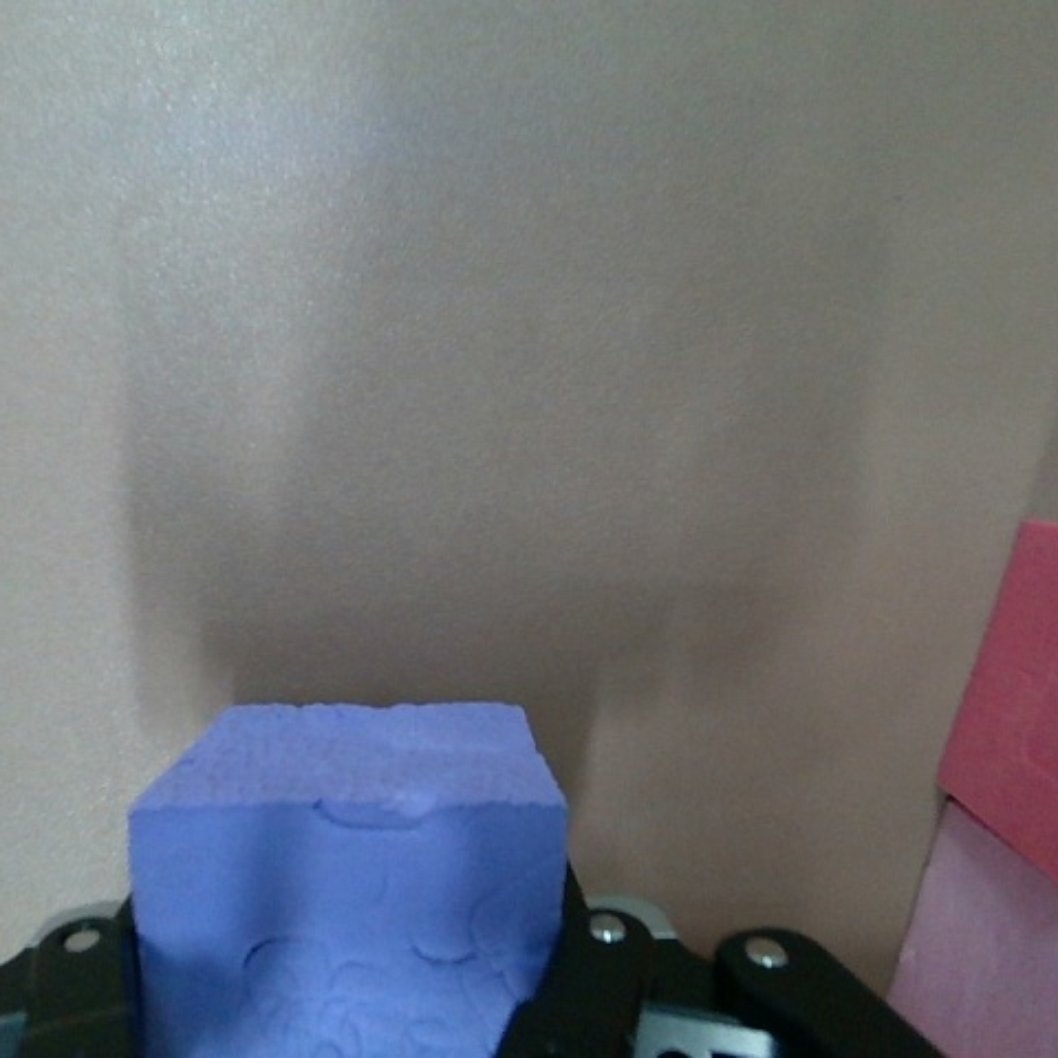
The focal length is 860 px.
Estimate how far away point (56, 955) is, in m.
0.109
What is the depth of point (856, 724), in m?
0.179
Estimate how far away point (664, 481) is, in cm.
16.9
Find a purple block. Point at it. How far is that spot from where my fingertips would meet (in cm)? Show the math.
Where the fingertips would meet: at (368, 843), depth ≈ 16.4 cm
Purple block: at (347, 869), depth ≈ 10.5 cm
Forward = object depth - fingertip depth = 10.5 - 16.4 = -5.9 cm
Right of the fingertips ≈ 0.1 cm
Down from the fingertips ≈ -1.8 cm
Total distance = sqrt(forward^2 + right^2 + down^2) = sqrt((-5.9)^2 + 0.1^2 + (-1.8)^2) = 6.2 cm
